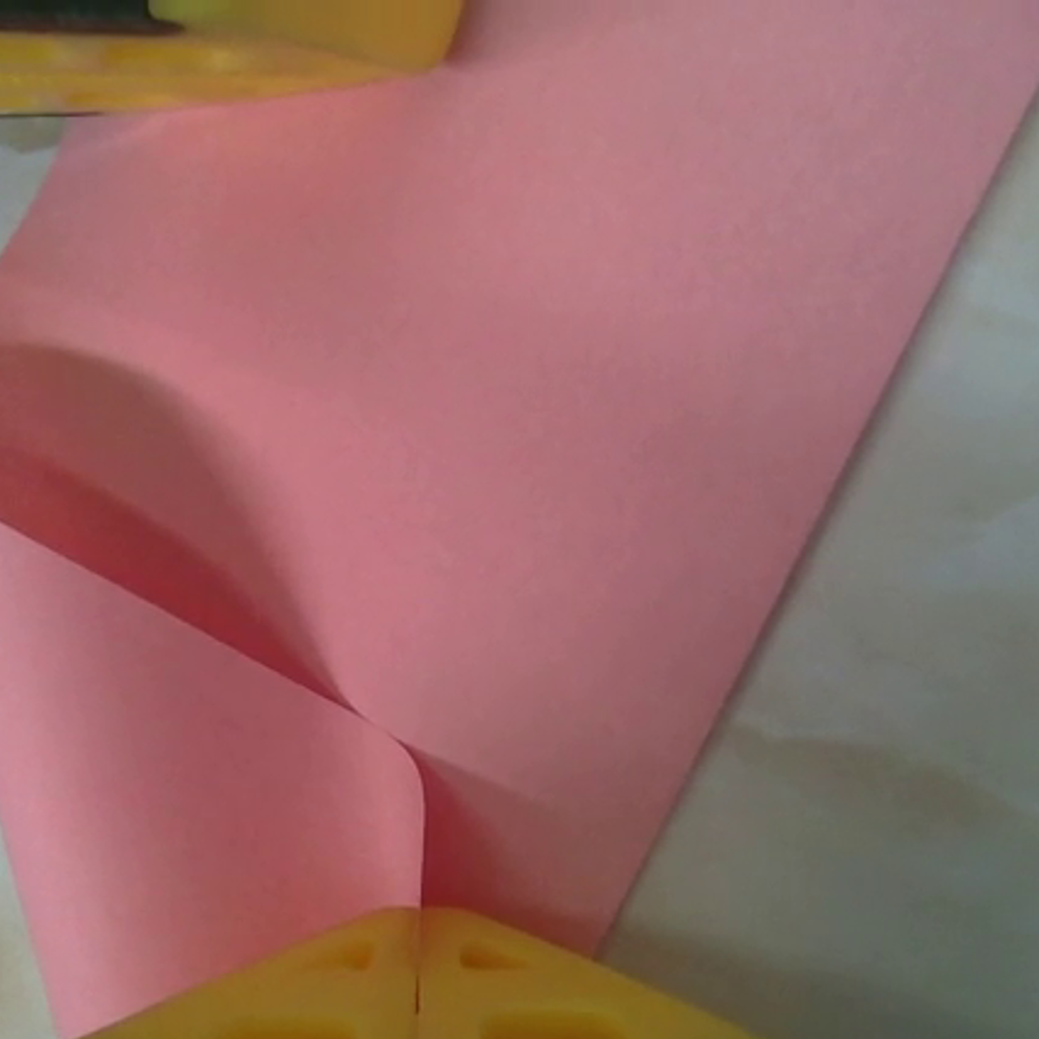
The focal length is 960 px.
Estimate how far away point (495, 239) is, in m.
0.089
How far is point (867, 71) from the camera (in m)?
0.076
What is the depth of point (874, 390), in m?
0.077
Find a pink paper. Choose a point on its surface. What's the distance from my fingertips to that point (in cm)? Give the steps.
Where the fingertips would meet: at (423, 955), depth ≈ 9.3 cm
Pink paper: at (380, 444), depth ≈ 9.4 cm
Forward = object depth − fingertip depth = 9.4 − 9.3 = 0.1 cm
Right of the fingertips ≈ -0.4 cm
Down from the fingertips ≈ -5.0 cm
Straight-line distance = √(forward² + right² + down²) = √(0.1² + (-0.4)² + (-5.0)²) = 5.0 cm
